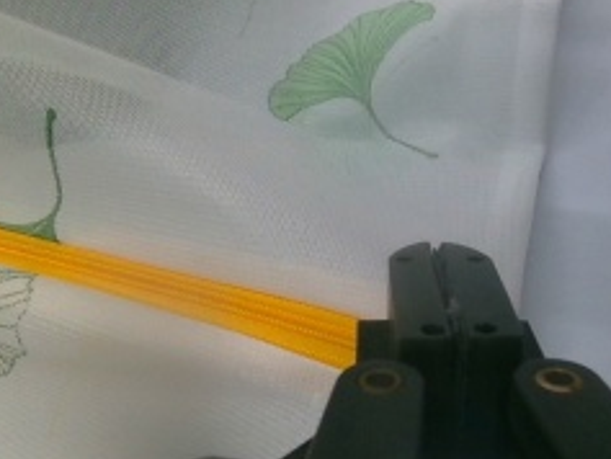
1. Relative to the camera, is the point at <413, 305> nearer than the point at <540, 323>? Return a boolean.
true
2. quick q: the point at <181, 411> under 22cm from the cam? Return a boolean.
true
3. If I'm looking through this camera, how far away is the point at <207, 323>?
Roughly 16.8cm.
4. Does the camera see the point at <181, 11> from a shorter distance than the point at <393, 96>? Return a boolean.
false
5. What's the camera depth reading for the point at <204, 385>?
Roughly 16.4cm.
